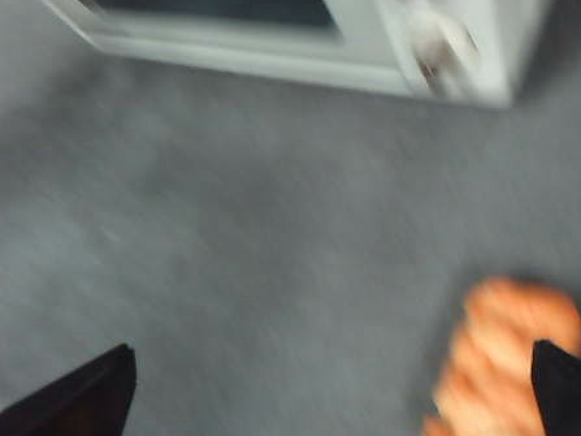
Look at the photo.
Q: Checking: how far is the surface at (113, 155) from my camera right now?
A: 49.0 cm.
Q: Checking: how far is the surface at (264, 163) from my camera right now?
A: 42.5 cm.
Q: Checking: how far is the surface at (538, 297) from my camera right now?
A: 29.1 cm.
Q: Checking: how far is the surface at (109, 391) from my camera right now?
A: 11.2 cm.
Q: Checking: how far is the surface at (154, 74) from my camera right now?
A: 51.2 cm.
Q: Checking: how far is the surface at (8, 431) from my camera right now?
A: 8.8 cm.
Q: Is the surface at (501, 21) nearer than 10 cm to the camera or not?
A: Nope.
